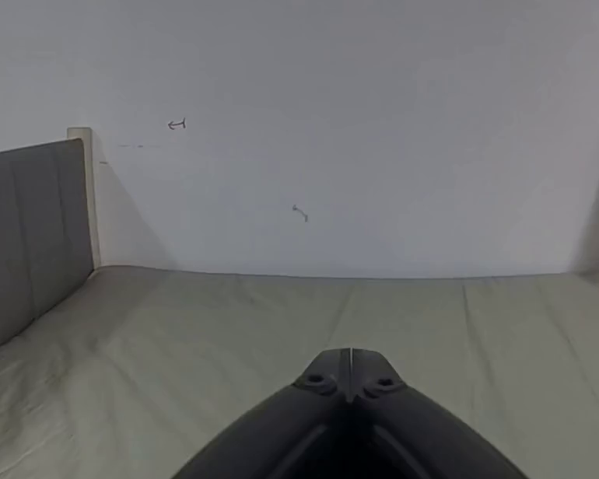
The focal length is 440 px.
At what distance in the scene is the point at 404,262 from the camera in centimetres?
119.1

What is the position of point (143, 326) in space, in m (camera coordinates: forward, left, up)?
(0.900, 0.328, -0.190)

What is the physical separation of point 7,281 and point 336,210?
31.80 inches

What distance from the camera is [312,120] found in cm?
109.6

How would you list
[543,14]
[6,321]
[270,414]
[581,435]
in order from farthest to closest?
[543,14] → [6,321] → [581,435] → [270,414]

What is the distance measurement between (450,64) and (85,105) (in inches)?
39.67

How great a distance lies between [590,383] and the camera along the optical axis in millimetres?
644

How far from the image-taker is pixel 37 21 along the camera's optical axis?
1.062 m

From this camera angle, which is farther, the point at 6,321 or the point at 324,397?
the point at 6,321

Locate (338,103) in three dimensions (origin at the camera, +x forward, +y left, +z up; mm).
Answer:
(1079, -97, 343)

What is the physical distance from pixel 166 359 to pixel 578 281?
3.482 feet

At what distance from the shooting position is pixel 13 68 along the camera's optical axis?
1.107m

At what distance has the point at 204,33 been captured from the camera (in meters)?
1.048

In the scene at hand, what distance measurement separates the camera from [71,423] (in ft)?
1.915

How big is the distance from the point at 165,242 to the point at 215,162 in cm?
27.5

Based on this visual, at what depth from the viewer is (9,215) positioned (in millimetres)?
801

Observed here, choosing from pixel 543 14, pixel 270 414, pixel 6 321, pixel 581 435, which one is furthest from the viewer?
pixel 543 14

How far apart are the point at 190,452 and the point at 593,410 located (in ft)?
1.978

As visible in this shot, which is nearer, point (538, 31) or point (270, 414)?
point (270, 414)

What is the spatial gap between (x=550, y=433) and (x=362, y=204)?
745 mm

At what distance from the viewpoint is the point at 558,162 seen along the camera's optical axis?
1.078m

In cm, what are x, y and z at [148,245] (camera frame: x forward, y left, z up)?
(122.9, 42.9, -2.6)
